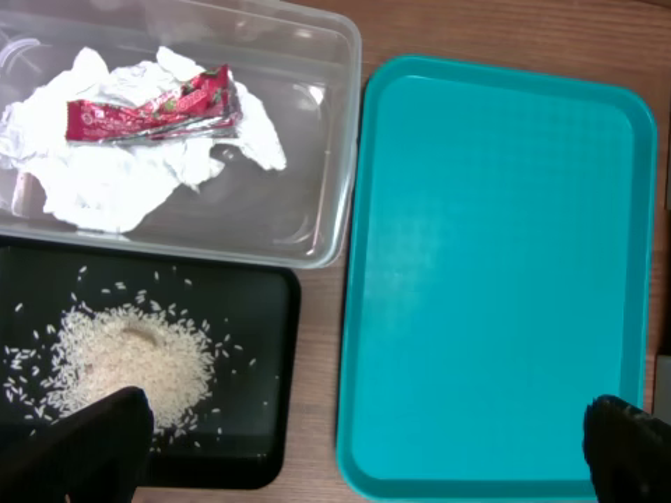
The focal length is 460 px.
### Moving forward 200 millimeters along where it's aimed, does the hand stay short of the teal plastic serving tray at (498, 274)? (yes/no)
Yes.

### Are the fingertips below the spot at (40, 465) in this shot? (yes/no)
No.

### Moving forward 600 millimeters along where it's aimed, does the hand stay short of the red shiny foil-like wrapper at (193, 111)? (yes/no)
No.

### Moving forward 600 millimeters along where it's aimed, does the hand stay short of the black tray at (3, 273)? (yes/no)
No.

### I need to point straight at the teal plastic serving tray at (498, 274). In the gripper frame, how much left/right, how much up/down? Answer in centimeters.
12.4 centimeters right, 14.3 centimeters down.

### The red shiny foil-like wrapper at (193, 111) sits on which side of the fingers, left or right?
Left.

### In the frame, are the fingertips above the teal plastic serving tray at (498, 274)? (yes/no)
No.

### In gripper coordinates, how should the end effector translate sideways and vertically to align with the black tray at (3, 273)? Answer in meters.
0.309 meters left, 0.109 meters down.

